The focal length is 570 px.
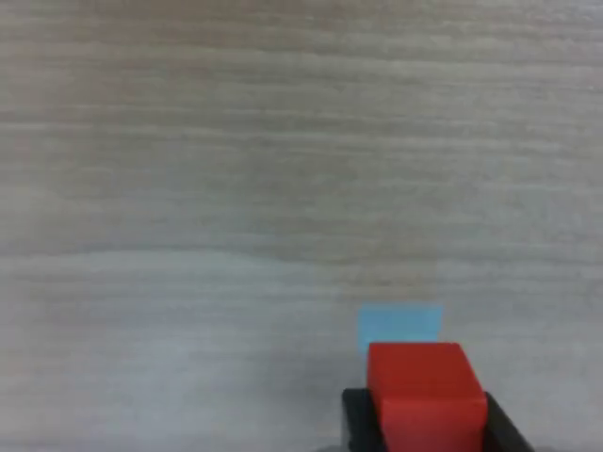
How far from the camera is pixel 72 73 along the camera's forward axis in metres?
0.155

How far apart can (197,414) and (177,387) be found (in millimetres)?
13

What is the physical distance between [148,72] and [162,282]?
0.212 feet

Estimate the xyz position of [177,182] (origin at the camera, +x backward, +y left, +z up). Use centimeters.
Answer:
(-16.8, 3.6, 1.3)

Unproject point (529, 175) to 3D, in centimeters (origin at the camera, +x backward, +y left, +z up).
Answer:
(-16.9, -6.7, 1.5)

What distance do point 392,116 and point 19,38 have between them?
0.101 meters

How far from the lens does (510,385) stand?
0.201 metres

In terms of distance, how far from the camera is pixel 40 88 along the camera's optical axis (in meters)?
0.156

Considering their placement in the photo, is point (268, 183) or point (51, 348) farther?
point (51, 348)

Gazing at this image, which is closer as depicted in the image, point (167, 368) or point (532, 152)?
point (532, 152)

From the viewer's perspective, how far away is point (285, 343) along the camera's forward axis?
193 mm

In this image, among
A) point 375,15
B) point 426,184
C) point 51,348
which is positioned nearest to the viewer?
point 375,15

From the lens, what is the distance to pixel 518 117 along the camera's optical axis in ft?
0.530

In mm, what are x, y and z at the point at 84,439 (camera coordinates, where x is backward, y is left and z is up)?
(-208, 77, -76)

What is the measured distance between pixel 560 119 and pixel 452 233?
43mm

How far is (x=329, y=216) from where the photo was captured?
17.4 centimetres

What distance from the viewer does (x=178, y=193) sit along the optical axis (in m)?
0.170

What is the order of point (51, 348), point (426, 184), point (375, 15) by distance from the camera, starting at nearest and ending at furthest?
point (375, 15)
point (426, 184)
point (51, 348)

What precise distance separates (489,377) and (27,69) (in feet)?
0.565

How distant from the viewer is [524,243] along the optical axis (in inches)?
7.02

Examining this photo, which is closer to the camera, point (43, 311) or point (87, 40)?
point (87, 40)

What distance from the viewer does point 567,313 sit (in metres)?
0.189

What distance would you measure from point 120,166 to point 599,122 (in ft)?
0.445
